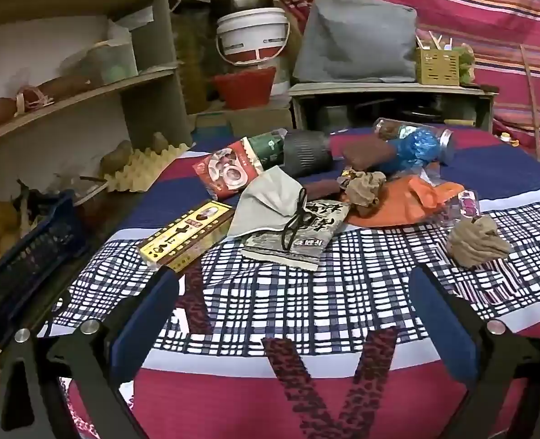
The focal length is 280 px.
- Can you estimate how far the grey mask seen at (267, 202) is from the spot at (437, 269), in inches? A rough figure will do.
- Just about 7 inches.
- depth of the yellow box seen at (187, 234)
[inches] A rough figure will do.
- Somewhere near 12 inches.
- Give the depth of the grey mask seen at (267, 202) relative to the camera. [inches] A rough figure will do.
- I'd say 12 inches.
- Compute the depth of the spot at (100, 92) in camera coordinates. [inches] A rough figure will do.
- 19 inches.
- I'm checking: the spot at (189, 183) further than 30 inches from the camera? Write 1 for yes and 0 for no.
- 0
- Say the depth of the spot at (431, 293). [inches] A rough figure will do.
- It's 3 inches away.
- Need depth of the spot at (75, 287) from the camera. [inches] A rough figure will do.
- The spot at (75, 287) sits about 11 inches away.
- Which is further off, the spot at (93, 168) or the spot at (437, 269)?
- The spot at (93, 168), I'd say.
